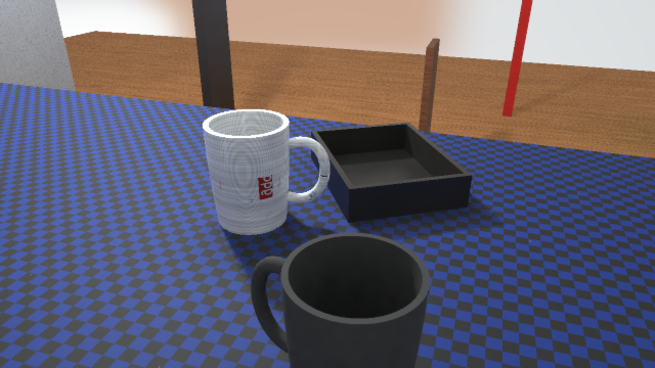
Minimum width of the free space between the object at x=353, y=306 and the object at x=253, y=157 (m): 0.148
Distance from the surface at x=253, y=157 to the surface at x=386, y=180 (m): 0.198
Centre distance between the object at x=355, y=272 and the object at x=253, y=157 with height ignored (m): 0.246
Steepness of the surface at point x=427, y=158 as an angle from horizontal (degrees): 90
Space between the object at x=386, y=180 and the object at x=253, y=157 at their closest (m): 0.019
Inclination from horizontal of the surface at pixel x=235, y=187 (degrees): 87
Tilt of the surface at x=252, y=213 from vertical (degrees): 4
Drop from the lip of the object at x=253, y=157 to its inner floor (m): 0.096
